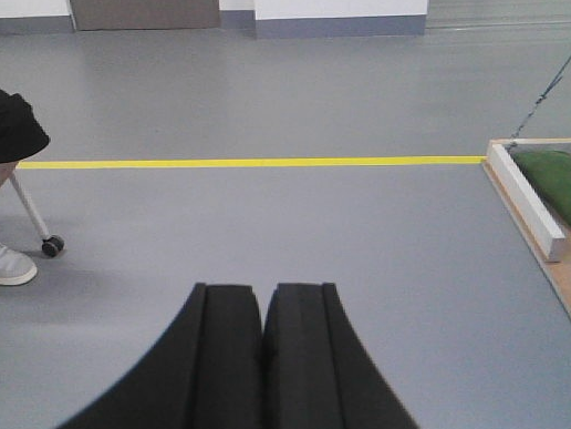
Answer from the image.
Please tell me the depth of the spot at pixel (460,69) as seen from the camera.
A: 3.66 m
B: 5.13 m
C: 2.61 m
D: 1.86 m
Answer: C
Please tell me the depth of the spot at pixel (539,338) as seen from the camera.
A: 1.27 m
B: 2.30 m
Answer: A
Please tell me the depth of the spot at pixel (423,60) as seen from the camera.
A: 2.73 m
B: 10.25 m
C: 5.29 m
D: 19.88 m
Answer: A
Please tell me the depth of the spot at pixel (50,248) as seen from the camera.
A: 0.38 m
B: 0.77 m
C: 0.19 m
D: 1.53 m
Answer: D
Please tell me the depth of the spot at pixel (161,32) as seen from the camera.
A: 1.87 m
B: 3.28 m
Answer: B
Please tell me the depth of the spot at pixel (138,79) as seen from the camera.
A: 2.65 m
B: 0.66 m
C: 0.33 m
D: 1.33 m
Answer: A
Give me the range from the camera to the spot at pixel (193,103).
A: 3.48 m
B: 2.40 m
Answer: B
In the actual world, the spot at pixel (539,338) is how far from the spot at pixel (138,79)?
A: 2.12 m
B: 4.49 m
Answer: A
